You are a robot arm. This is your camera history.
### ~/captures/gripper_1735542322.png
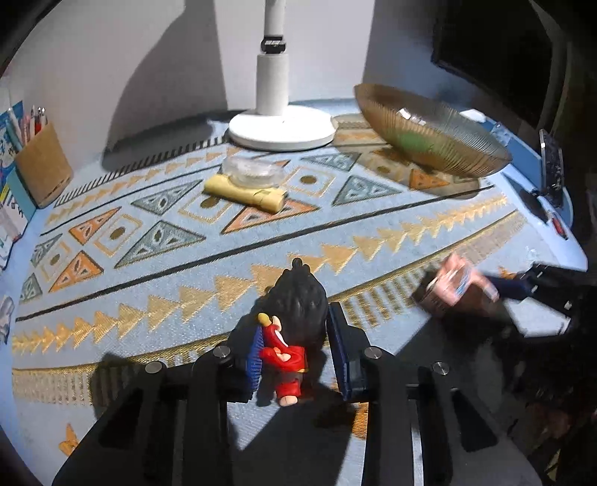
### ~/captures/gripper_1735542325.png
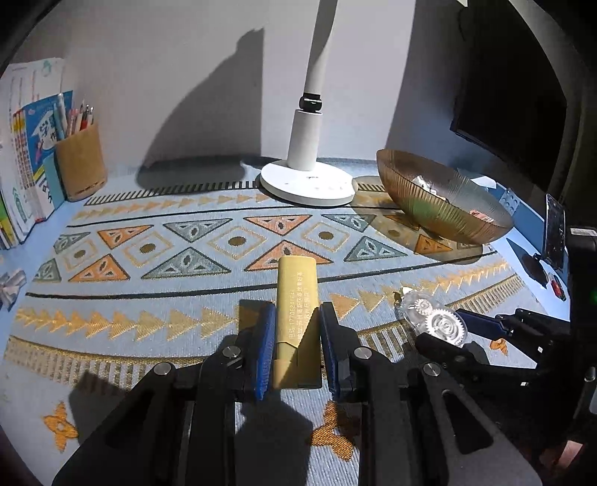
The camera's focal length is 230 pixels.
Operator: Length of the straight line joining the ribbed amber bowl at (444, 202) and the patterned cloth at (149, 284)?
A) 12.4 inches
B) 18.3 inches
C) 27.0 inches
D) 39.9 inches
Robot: A)
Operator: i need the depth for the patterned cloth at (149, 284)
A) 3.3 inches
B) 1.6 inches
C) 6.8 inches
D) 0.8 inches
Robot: C)
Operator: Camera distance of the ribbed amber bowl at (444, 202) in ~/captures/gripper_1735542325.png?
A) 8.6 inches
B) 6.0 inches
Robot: A)
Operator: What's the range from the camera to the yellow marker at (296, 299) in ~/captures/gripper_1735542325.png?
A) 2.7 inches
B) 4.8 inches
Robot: B)
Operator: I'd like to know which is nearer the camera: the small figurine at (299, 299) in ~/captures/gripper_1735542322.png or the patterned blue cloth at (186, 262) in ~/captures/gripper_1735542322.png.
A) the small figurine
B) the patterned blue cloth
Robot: A)
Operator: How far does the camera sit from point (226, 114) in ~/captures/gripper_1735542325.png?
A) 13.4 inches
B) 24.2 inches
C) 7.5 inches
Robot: A)
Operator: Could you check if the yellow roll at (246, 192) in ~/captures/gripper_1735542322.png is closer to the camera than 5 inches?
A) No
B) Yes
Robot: A)
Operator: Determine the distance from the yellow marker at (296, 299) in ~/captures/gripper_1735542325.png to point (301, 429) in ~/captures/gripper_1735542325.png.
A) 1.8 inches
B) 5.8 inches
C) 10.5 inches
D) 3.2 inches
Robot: D)
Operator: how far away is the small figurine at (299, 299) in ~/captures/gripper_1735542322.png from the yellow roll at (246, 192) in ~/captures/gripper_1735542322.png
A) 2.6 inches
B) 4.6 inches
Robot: B)
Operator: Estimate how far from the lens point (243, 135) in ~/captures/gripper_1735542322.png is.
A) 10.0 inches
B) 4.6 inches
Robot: A)
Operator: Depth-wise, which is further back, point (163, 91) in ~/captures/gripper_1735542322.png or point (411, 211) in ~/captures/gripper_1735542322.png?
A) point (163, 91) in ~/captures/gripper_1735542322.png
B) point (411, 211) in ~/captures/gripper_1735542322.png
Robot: A)
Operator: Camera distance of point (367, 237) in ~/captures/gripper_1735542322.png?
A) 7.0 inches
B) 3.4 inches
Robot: A)
